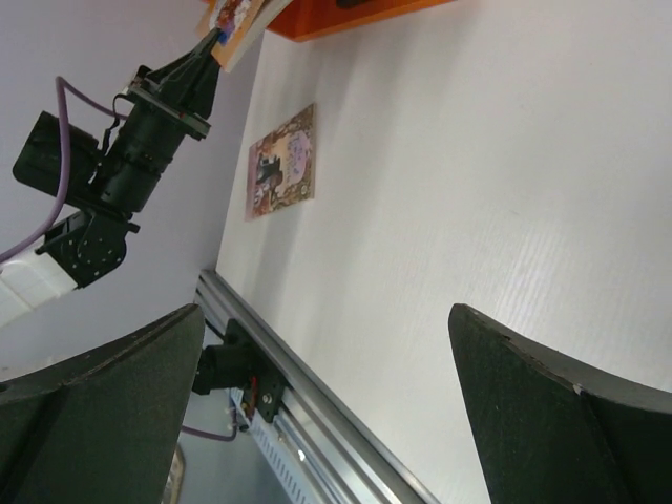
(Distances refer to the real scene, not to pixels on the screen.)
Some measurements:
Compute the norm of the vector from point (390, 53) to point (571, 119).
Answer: about 22.3 centimetres
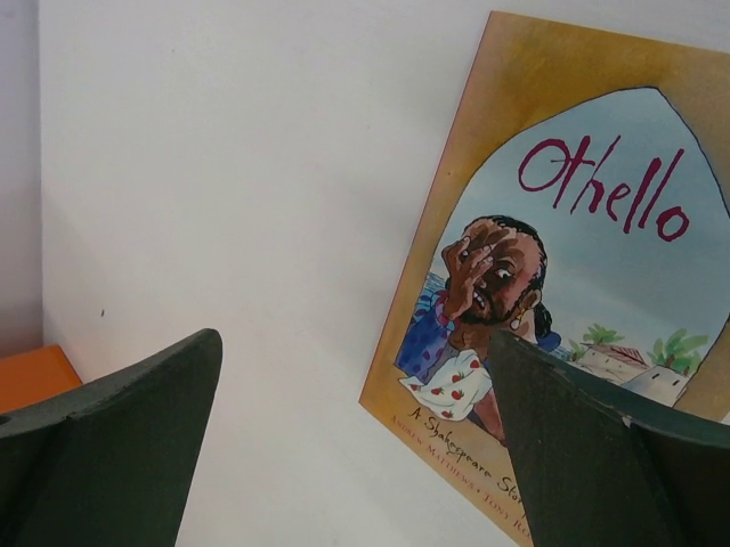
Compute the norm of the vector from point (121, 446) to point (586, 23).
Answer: about 18.1 centimetres
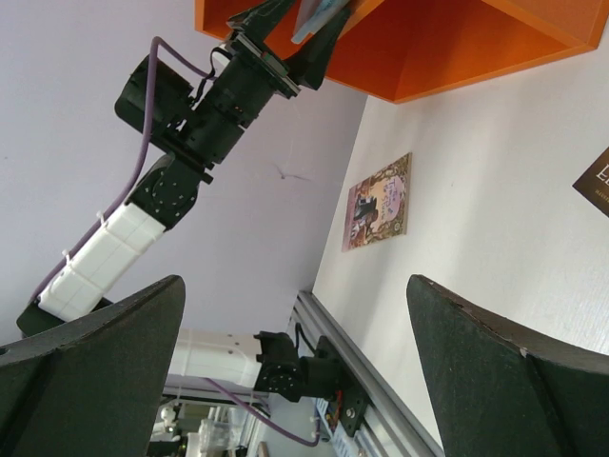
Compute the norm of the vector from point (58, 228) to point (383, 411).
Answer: about 70.0 centimetres
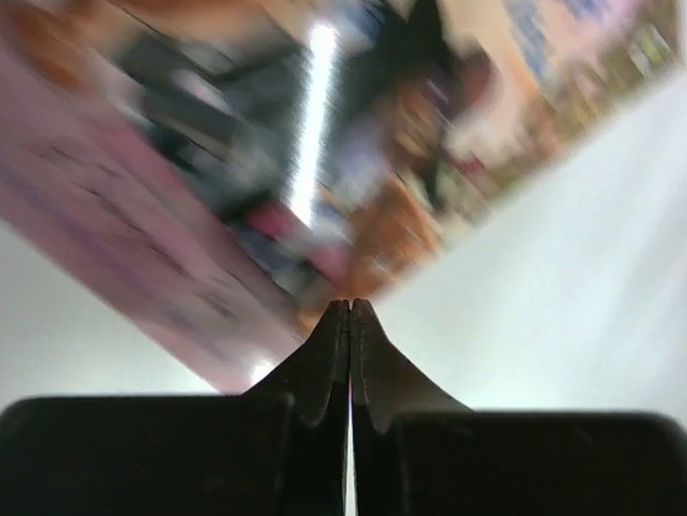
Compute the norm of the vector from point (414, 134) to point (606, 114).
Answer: about 8.8 centimetres
